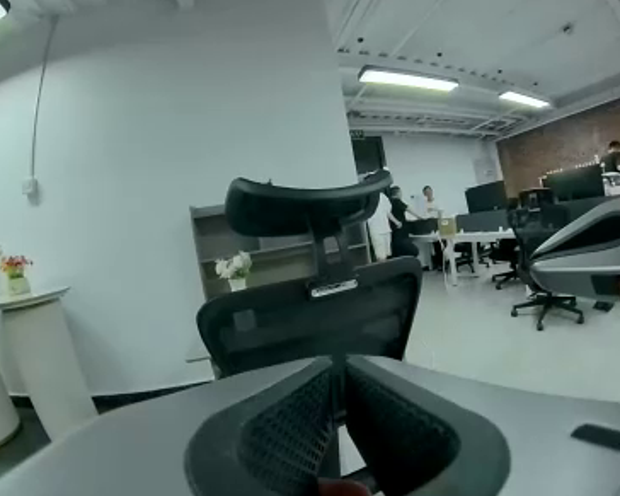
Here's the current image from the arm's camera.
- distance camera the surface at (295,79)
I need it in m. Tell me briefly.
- The camera is 1.44 metres from the surface at (295,79).
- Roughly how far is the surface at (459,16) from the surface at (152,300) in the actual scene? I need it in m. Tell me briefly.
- It comes to 3.36 metres.
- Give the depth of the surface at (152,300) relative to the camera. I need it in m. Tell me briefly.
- That's 1.27 metres.
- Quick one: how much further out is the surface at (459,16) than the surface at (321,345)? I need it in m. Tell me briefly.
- by 1.11 metres
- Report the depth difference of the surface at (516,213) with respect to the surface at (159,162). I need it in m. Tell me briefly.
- About 0.45 metres further away.
